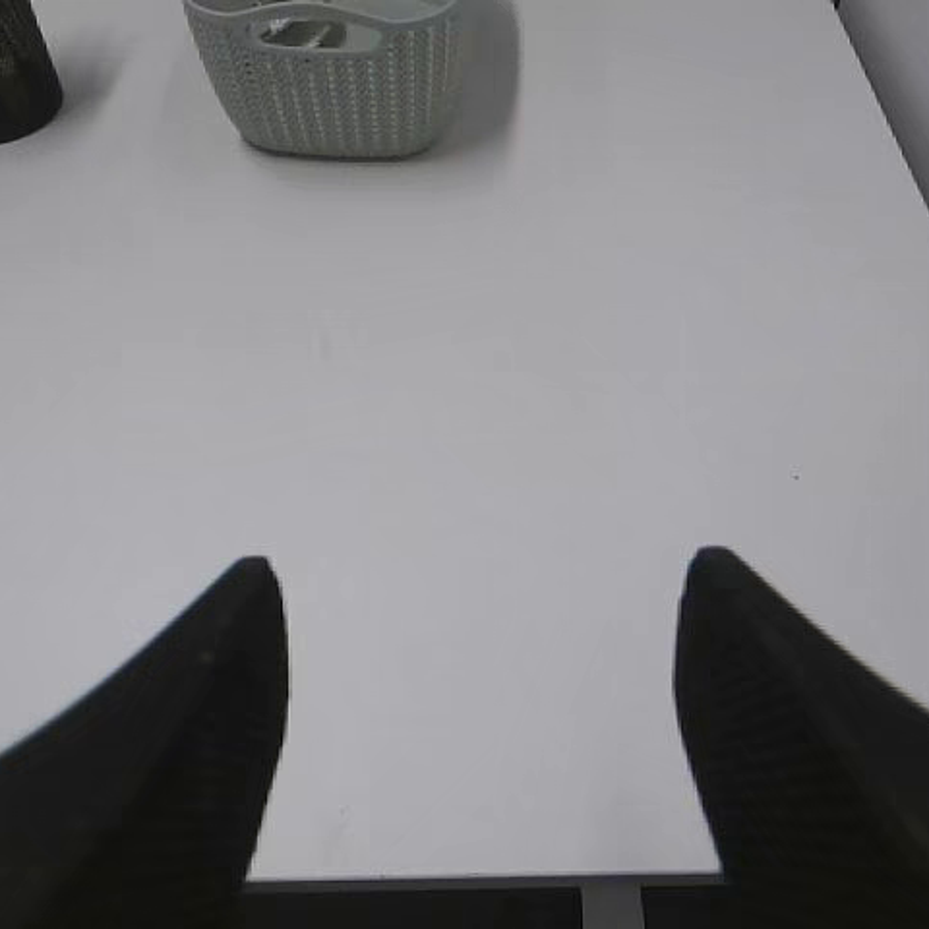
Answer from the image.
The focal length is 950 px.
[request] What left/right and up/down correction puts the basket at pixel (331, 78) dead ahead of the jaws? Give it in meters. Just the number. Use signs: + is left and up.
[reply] 0.071, 0.036
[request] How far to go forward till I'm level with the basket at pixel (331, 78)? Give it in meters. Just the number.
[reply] 0.411
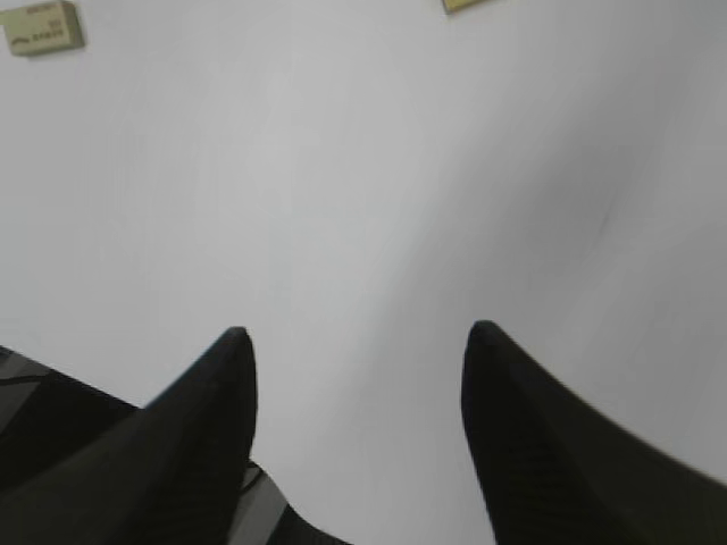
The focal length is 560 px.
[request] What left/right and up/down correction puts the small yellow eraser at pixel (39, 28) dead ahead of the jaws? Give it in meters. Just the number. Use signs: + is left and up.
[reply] 0.149, 0.059
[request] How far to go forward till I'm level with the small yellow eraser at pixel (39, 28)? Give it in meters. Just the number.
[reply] 0.191
